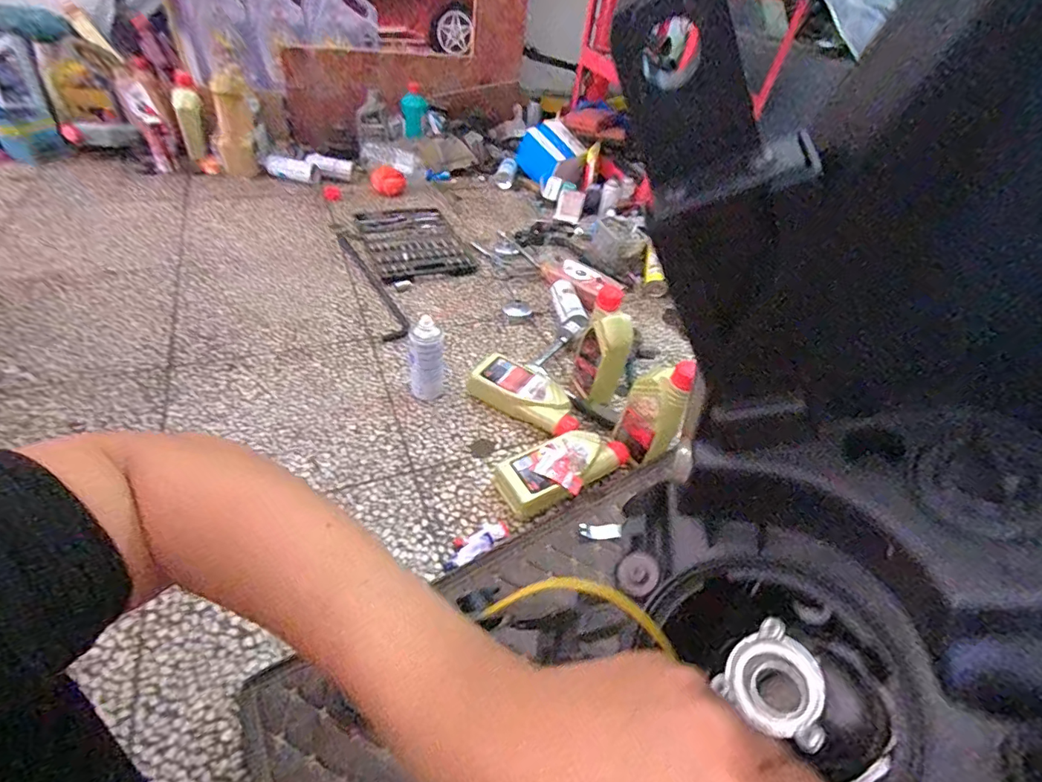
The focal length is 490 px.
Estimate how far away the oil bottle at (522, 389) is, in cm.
99.8
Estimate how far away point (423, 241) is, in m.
1.41
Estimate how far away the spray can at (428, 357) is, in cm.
96.0
